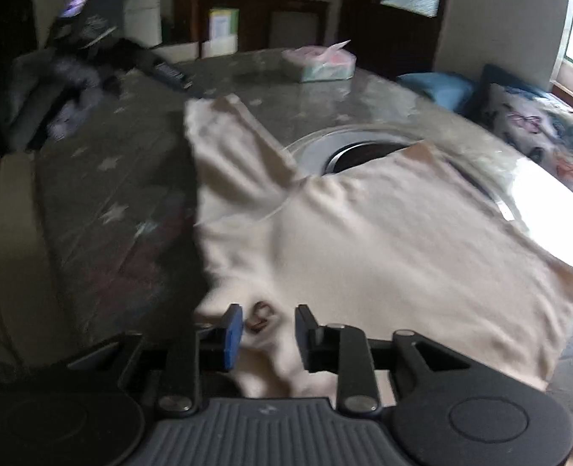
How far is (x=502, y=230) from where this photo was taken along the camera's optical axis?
29.3 centimetres

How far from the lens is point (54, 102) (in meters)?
0.194

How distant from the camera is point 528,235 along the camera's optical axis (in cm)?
29.8

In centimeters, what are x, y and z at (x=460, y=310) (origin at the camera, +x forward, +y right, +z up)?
(21.2, 13.5, -5.8)

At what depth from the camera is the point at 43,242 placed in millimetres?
218

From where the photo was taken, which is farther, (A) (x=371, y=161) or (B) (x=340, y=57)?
(B) (x=340, y=57)

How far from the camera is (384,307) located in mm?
202

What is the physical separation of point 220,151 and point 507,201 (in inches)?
14.48

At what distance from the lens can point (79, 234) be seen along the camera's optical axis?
230 mm

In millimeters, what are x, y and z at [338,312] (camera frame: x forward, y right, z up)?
(194, 33, -50)

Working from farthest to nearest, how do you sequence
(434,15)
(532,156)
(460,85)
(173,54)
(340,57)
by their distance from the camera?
(173,54) > (434,15) > (460,85) > (532,156) > (340,57)

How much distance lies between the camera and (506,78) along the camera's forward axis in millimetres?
1276

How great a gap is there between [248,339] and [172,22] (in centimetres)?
489.6

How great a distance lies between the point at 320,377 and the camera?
158 mm

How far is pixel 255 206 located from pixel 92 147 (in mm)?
240

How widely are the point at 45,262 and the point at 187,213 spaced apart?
133mm

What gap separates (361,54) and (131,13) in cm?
286.6

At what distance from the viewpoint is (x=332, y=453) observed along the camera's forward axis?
1.67 inches

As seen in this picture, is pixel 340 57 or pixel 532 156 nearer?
pixel 340 57

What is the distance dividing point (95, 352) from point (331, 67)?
1.967 ft

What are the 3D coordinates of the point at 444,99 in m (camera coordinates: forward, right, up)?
(1.204, 0.720, 0.595)

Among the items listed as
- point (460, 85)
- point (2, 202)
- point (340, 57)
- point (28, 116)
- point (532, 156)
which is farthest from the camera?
point (460, 85)

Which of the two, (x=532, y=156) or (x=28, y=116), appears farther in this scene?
(x=532, y=156)
